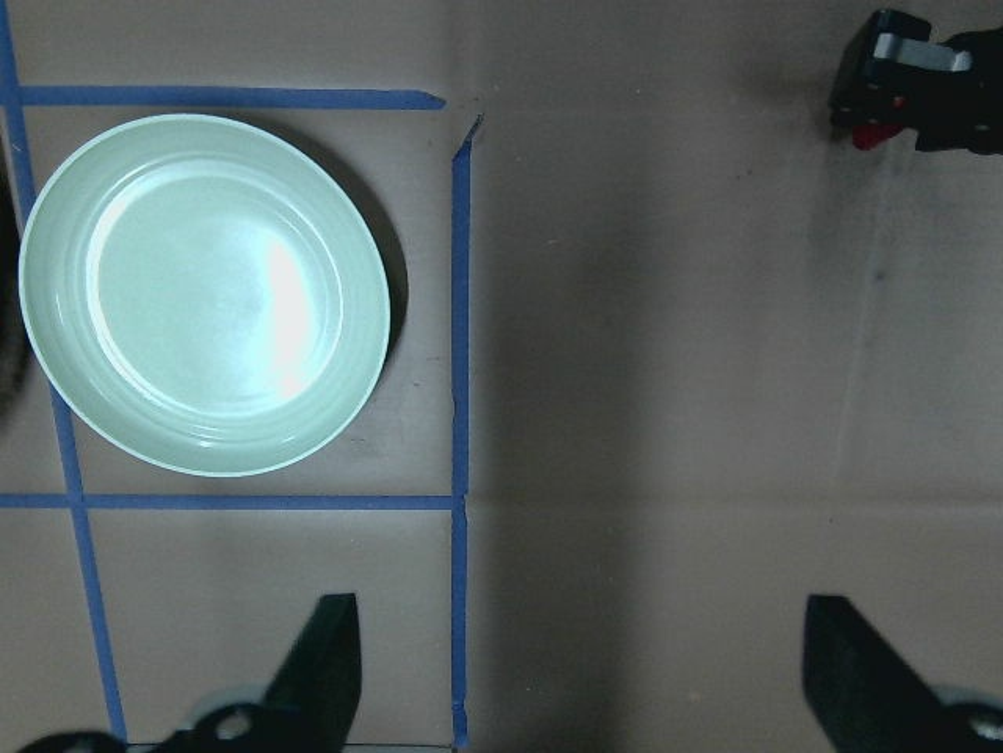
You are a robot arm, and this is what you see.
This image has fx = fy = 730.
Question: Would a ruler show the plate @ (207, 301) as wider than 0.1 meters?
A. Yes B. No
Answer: A.

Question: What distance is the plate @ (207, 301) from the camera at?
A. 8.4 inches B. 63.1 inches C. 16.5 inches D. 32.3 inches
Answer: C.

